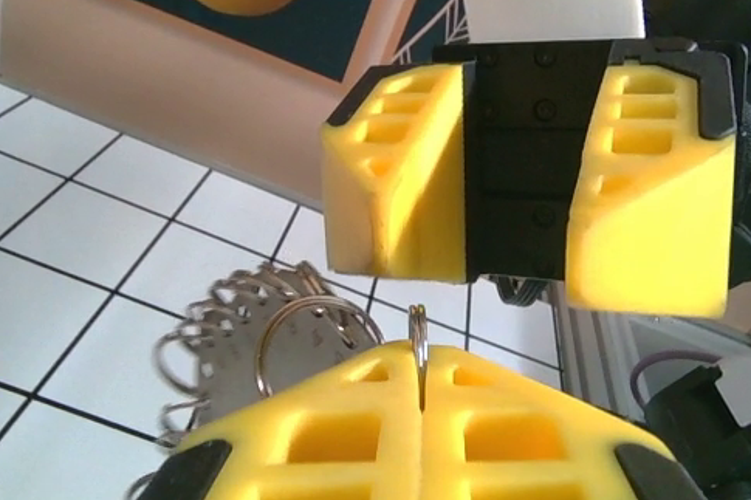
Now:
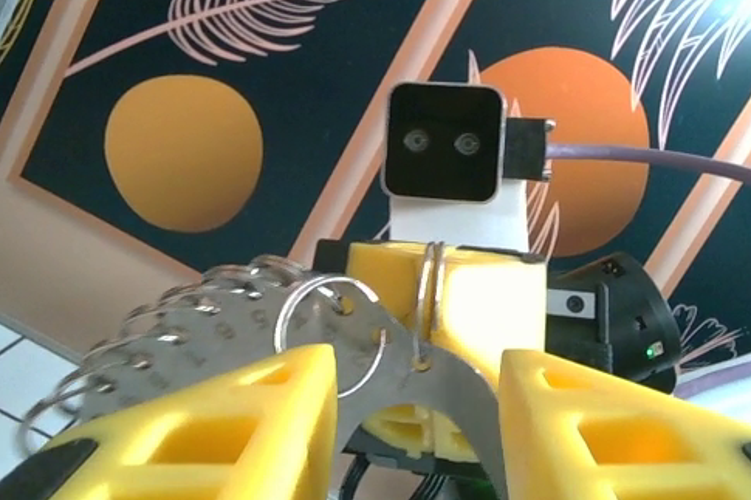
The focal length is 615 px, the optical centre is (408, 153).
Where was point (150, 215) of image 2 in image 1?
[214, 2]
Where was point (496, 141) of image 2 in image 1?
moved
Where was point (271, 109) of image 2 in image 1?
out of view
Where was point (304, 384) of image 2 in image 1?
on the gripper
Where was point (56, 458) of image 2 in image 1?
on the gripper
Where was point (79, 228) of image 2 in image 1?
[147, 23]
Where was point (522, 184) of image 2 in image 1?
moved
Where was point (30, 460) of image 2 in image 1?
on the gripper
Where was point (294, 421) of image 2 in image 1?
on the gripper
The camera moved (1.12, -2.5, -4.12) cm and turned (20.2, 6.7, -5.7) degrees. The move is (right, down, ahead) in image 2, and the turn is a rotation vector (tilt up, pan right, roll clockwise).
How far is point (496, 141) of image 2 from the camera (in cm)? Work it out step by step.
Match in image 1: it moved, so can't triangulate
Depth ≈ 21.8 cm
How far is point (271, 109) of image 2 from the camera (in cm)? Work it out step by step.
Match in image 1: out of view, so can't triangulate
Depth ≈ 66.4 cm
